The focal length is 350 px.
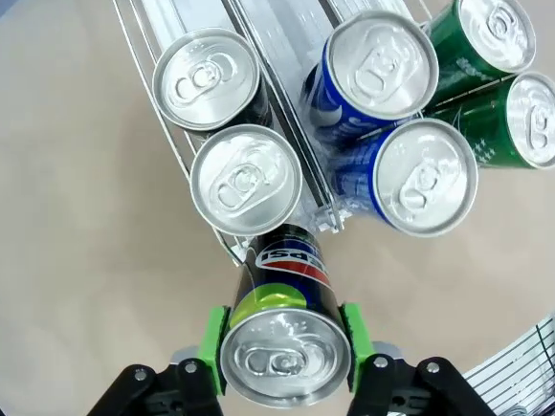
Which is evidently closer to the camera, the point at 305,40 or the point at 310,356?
the point at 310,356

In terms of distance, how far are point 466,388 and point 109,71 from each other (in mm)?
335

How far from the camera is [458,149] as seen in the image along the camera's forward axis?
14.1 cm

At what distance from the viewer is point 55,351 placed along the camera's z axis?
303 mm

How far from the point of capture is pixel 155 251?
11.42 inches

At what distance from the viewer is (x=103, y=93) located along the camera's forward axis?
0.899 feet

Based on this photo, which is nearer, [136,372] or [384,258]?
[136,372]

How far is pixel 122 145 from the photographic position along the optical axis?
28.0cm

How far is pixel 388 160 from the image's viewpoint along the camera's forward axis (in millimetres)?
142

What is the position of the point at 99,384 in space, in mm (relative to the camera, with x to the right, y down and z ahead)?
(-195, 192, 307)

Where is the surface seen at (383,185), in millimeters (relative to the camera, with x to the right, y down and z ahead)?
(45, -10, 144)

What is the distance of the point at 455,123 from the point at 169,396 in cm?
21.1

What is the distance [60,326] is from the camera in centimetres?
29.9

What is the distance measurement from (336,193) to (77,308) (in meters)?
0.272

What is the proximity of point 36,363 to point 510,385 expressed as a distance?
729 millimetres

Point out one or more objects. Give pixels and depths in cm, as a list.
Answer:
- black beverage can (282, 351): 11.7 cm

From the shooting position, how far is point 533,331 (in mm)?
441

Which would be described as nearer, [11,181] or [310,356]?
[310,356]
